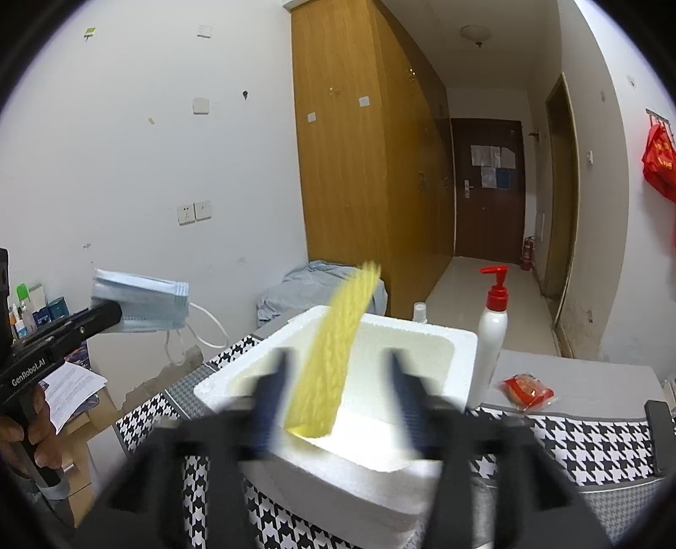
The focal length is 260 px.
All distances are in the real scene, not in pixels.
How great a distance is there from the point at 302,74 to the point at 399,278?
4.748ft

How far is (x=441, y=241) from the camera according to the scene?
2588mm

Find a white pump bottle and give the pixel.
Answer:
(490, 333)

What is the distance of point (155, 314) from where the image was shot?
165 millimetres

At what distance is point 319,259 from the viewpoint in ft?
5.451

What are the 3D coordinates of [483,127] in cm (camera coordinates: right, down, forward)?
(193.8, -214.0, 257.1)

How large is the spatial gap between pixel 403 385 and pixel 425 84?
2619mm

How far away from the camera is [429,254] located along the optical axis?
2.145 meters

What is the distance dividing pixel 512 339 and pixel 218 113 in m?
2.285

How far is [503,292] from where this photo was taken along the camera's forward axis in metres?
0.255

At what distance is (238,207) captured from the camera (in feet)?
3.846

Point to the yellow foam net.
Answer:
(333,350)

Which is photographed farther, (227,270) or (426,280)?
(426,280)

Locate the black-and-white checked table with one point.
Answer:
[570, 439]

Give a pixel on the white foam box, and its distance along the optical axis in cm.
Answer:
[460, 350], 18.5 cm

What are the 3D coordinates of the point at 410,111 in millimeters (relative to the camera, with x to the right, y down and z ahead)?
(501, -1222, 1444)

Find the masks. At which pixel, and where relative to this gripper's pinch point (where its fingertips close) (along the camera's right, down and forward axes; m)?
[143,305], offset (-0.149, -0.023, 0.026)

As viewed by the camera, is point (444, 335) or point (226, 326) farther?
point (226, 326)

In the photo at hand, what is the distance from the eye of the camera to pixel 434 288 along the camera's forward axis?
99.09 inches

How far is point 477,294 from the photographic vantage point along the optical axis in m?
2.277

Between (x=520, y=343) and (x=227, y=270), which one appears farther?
(x=520, y=343)

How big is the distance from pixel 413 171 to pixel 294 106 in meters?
0.897
